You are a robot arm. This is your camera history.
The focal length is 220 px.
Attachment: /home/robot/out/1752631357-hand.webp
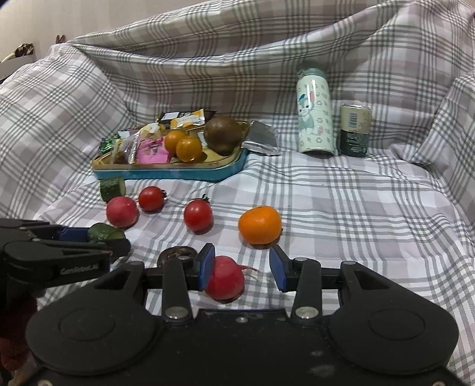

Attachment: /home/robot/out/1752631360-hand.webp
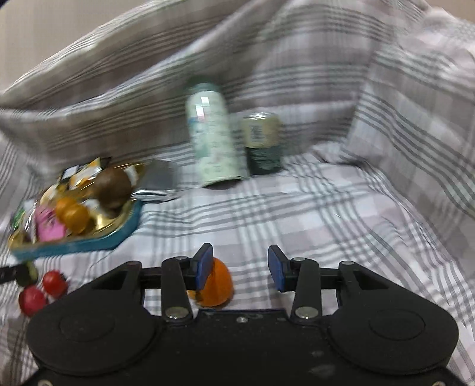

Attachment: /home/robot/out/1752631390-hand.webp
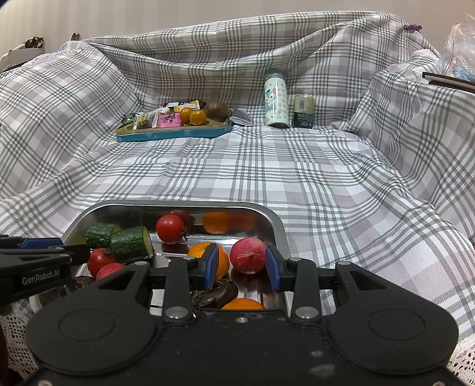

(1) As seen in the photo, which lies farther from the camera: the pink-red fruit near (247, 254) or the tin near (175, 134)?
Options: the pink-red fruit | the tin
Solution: the tin
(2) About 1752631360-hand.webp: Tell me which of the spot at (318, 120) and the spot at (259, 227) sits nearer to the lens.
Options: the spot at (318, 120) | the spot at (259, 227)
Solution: the spot at (259, 227)
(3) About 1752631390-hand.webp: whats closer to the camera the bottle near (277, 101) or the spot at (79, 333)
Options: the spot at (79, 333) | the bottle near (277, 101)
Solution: the spot at (79, 333)
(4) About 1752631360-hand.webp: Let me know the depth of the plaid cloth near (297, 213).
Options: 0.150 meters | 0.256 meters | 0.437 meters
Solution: 0.256 meters
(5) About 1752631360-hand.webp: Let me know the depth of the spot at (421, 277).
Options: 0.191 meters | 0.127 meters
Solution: 0.127 meters
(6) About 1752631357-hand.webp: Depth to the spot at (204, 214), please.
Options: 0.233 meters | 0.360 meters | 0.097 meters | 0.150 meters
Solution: 0.233 meters
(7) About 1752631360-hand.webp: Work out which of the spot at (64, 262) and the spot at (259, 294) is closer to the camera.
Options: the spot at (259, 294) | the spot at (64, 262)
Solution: the spot at (259, 294)
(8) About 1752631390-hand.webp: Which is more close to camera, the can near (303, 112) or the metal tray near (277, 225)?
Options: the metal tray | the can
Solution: the metal tray
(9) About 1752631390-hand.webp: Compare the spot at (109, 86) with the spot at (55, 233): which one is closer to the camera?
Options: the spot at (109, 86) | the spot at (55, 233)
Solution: the spot at (55, 233)
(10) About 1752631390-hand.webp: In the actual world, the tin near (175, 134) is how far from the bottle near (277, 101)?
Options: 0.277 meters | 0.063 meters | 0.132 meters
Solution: 0.277 meters
